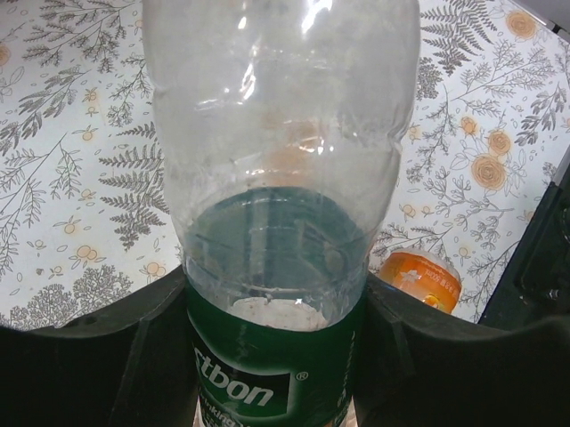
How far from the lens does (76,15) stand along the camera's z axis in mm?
351

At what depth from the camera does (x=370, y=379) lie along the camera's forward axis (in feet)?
0.299

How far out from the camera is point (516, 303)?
0.340m

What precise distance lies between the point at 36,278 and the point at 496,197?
44.5 cm

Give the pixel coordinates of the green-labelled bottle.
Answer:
(276, 222)

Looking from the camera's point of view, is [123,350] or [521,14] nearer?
[123,350]

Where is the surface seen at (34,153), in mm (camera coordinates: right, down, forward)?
(-220, -57, 311)

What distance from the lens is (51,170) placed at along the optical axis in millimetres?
310

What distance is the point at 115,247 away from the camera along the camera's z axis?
0.302 meters

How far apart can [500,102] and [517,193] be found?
4.32 inches

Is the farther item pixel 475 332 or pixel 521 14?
pixel 521 14

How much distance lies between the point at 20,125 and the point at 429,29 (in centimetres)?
44.9

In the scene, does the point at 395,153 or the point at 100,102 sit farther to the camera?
the point at 395,153

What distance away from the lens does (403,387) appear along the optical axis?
0.067m

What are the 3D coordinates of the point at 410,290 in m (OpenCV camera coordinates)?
(0.101, 0.056, 0.266)

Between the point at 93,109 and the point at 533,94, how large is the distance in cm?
48.6

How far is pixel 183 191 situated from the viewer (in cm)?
31.8

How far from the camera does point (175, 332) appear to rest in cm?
9.3
